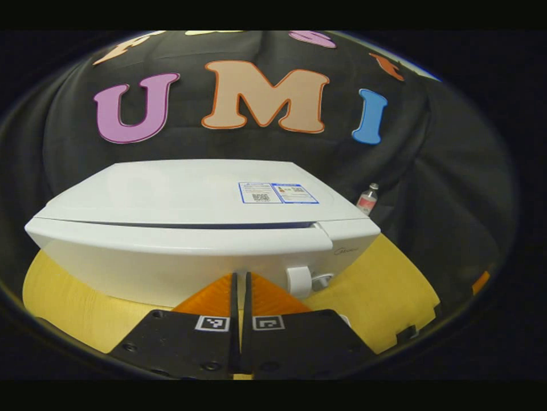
Query: Can you tell me whether point (209, 175) or point (147, 294) is closer to the camera?
A) point (147, 294)
B) point (209, 175)
Result: A)
Query: What distance separates point (234, 285) from the camera?
A) 4.7 in
B) 7.6 in
Result: A)
Query: Need the farther of point (200, 263) and point (370, 295) from the camera.
A) point (370, 295)
B) point (200, 263)
Result: A)
Query: What's the depth to point (317, 222)?
A) 11.7 in
B) 7.0 in
Result: B)
